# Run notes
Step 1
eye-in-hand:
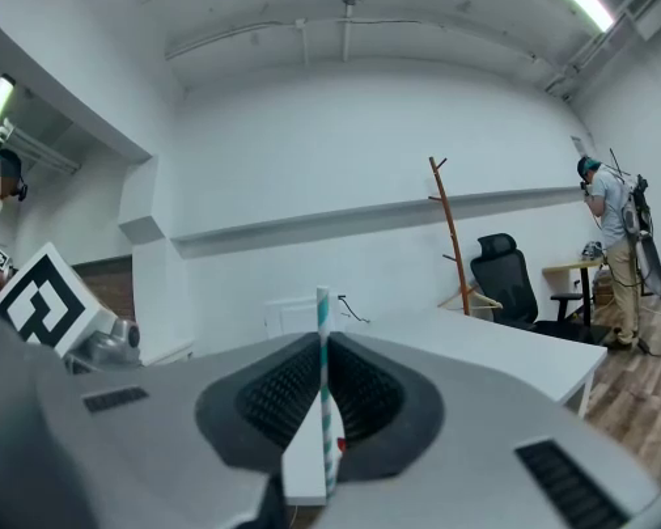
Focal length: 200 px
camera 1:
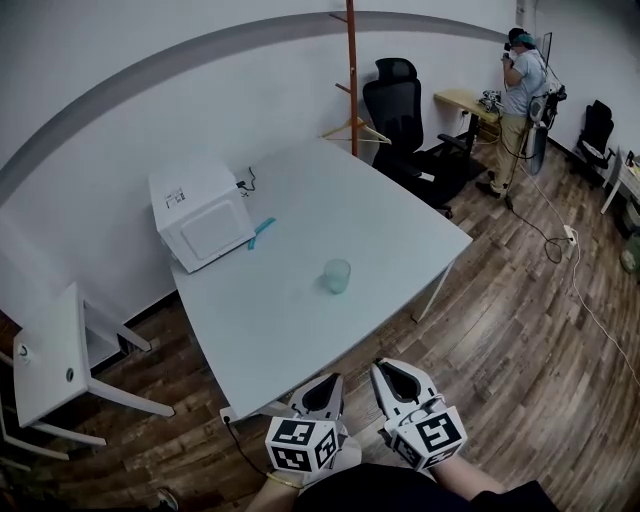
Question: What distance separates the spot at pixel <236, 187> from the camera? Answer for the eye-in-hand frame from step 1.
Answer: approx. 1.23 m

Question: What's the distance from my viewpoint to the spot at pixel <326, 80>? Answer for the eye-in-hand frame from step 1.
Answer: approx. 1.30 m

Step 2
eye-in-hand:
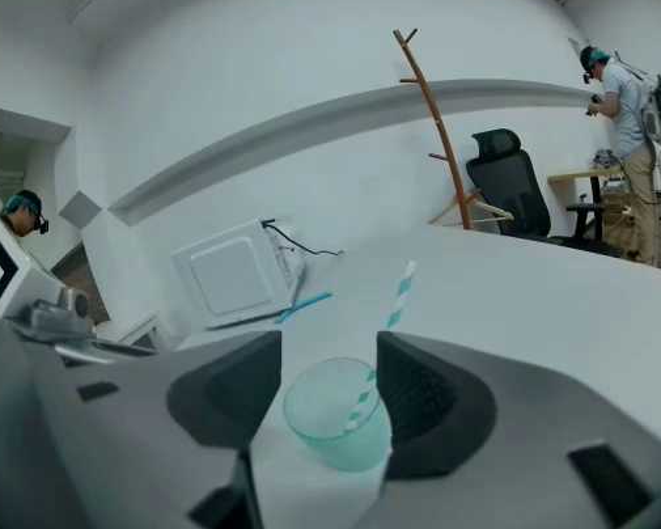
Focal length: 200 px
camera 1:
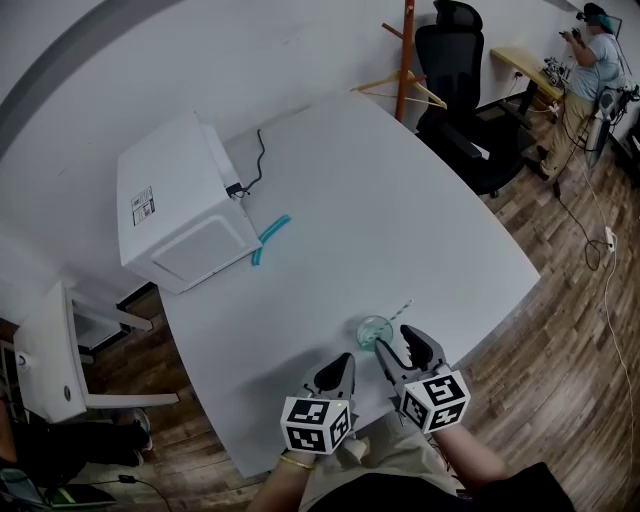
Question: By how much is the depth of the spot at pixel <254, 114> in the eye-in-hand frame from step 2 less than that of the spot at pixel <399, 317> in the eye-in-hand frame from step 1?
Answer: 0.46 m

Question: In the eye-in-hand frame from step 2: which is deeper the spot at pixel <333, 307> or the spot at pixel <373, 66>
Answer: the spot at pixel <373, 66>

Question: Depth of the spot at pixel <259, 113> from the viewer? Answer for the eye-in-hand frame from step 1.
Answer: approx. 1.27 m

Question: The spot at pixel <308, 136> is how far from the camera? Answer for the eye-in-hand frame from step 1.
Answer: approx. 1.26 m

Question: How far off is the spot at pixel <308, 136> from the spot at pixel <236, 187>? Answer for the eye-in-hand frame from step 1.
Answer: approx. 0.65 m

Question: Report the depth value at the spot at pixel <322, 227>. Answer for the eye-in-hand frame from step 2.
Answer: approx. 1.06 m

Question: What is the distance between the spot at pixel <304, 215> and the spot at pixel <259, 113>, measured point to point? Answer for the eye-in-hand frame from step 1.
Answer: approx. 0.99 m

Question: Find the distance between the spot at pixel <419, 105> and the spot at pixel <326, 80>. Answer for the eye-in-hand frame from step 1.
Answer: approx. 0.86 m

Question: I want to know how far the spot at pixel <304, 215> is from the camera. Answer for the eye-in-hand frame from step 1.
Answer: approx. 1.24 m

